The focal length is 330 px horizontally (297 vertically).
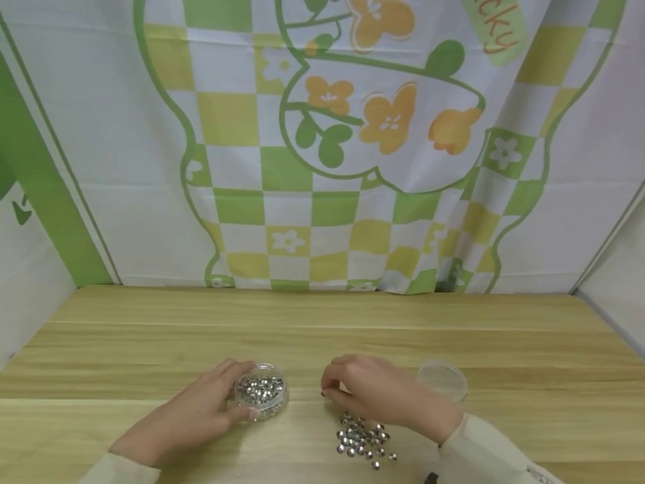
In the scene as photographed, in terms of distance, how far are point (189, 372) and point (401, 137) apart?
0.49m

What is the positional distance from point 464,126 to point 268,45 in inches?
10.62

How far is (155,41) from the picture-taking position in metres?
0.36

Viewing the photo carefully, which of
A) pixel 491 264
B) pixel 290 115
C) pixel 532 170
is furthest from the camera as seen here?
pixel 491 264

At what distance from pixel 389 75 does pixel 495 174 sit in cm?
25.9

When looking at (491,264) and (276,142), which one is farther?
(491,264)

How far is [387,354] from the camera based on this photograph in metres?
0.53

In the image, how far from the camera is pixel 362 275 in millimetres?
625

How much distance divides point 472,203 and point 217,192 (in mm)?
438

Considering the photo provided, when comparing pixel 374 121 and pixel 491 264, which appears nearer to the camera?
pixel 374 121

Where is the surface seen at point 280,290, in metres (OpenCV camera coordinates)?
(-0.085, 0.107, 0.658)

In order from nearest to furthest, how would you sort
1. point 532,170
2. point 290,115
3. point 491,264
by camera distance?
point 290,115
point 532,170
point 491,264

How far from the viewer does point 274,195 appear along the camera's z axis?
49.3 centimetres

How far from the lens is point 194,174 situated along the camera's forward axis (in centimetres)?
47.2

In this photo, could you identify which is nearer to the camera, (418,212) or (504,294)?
(418,212)

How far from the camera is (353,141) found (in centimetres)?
45.1

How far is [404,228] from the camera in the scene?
1.822 ft

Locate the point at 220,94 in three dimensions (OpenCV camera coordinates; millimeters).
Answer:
(-126, -201, 406)

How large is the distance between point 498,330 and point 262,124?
21.86 inches

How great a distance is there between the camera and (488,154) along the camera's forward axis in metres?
0.53

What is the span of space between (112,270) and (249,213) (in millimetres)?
320

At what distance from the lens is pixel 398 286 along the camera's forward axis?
660 millimetres

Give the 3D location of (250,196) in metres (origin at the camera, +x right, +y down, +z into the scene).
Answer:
(-0.106, -0.076, 0.491)
